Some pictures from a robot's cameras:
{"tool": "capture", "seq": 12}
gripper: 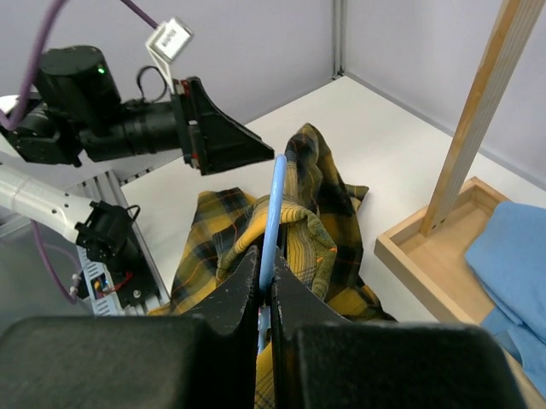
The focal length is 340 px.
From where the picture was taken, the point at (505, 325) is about 48.6 centimetres away.
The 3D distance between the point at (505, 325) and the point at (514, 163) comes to 37.8 centimetres.
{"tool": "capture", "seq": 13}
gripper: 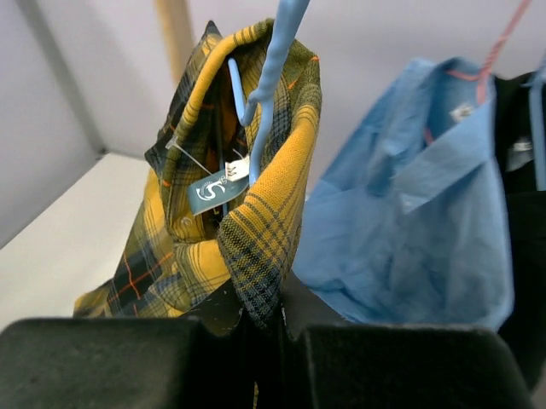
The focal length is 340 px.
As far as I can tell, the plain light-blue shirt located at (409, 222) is 47.0 centimetres from the camera.
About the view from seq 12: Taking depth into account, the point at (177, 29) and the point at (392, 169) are 53.8 centimetres apart.
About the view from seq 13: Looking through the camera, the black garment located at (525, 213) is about 28.9 centimetres away.
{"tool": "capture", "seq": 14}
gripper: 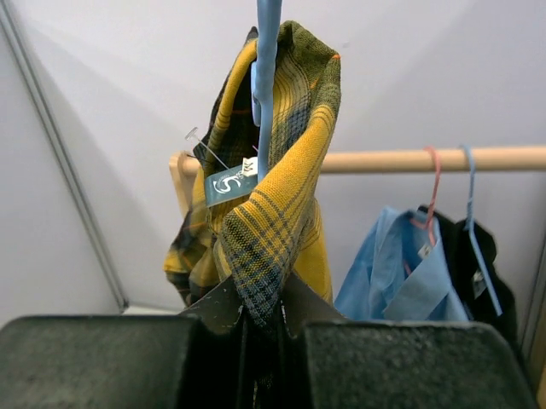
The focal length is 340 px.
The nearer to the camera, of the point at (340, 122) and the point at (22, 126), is the point at (340, 122).
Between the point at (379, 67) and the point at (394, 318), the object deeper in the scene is the point at (379, 67).
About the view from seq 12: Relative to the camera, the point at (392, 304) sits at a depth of 54.2 centimetres.
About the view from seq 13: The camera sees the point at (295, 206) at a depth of 9.0 centimetres.
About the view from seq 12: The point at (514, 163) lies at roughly 69.5 centimetres from the camera.
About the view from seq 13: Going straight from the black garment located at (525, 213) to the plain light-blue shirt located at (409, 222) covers 18.4 centimetres.
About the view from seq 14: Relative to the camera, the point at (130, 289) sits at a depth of 114.6 centimetres.
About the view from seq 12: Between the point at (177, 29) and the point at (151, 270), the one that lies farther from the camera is the point at (151, 270).
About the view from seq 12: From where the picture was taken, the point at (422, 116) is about 83.0 centimetres away.
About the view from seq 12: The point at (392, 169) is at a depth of 72.8 centimetres.
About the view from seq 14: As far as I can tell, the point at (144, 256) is 105.3 centimetres from the camera.
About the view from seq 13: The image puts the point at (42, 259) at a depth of 77.5 centimetres.
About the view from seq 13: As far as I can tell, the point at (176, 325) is 3.4 centimetres from the camera.
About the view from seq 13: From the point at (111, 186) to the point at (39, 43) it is 40.0 centimetres.
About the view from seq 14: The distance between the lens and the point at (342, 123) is 68.4 centimetres.
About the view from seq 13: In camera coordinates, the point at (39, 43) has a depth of 84.1 centimetres.
